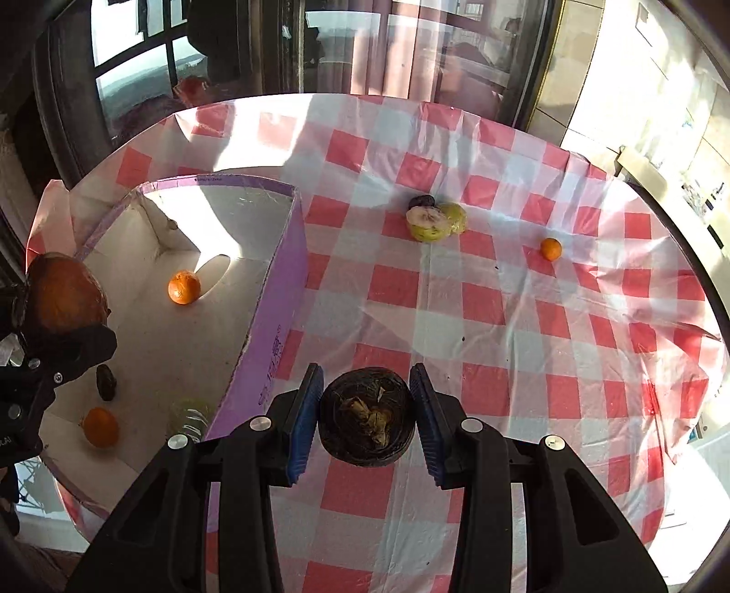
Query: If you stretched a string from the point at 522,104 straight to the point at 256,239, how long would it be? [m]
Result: 0.586 m
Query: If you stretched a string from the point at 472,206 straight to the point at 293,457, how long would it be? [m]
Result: 0.453 m
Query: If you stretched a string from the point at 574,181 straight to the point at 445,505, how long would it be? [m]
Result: 0.492 m
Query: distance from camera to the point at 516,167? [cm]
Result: 35.5 cm
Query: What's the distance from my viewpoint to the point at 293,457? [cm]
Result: 7.0 cm
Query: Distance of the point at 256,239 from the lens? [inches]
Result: 12.2 in
